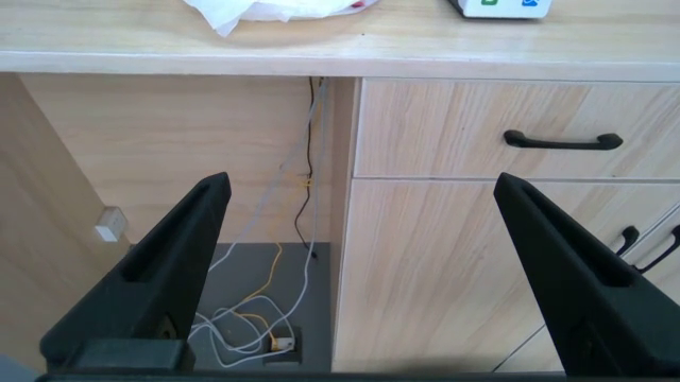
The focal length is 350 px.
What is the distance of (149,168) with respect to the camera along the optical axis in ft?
3.424

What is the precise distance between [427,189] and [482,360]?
0.666 metres

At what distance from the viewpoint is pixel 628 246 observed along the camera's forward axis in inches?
22.08

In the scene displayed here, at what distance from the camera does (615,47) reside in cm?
34.1

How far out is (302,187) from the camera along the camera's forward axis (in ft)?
3.609

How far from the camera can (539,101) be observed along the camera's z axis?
36.4 centimetres

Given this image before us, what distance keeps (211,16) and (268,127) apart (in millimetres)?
623

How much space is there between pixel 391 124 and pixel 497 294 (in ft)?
1.478

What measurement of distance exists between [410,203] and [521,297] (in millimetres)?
366

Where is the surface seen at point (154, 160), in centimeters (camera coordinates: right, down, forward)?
(-54.0, -11.0, 102.3)

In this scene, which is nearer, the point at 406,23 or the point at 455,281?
the point at 406,23

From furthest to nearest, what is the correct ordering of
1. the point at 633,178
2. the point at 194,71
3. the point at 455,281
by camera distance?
the point at 455,281 → the point at 633,178 → the point at 194,71

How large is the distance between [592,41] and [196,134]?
0.887m

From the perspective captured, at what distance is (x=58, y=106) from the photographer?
89.2 cm

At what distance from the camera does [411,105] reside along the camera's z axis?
0.361 meters

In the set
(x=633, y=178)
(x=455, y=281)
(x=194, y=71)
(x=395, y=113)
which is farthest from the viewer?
(x=455, y=281)

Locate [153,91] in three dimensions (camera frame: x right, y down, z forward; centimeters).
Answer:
(-45.9, -26.4, 86.3)

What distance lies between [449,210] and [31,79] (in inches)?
39.53

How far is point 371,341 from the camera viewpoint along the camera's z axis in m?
0.779

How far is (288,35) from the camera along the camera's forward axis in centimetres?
34.2

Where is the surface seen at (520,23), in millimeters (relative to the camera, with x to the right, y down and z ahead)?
(192, -185, 368)

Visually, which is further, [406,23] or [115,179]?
[115,179]
